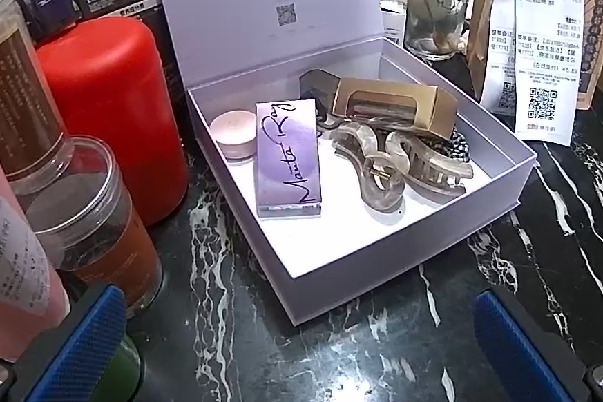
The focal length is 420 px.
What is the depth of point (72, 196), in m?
0.21
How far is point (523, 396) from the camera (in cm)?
7.5
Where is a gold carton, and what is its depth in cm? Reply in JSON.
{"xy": [395, 107], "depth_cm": 33.9}
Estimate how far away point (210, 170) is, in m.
0.38
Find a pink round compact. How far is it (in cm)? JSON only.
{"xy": [234, 132], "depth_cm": 38.0}
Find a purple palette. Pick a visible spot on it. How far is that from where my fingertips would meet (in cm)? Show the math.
Where the fingertips would meet: at (294, 273), depth ≈ 13.1 cm
Purple palette: at (288, 159), depth ≈ 33.8 cm
Ahead = object depth − fingertip depth = 33.8 − 13.1 = 20.7 cm
Right of the fingertips ≈ -0.6 cm
Down from the fingertips ≈ -3.8 cm
Total distance = √(ahead² + right² + down²) = √(20.7² + (-0.6)² + (-3.8)²) = 21.1 cm
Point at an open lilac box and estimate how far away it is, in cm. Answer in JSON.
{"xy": [409, 249], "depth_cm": 27.7}
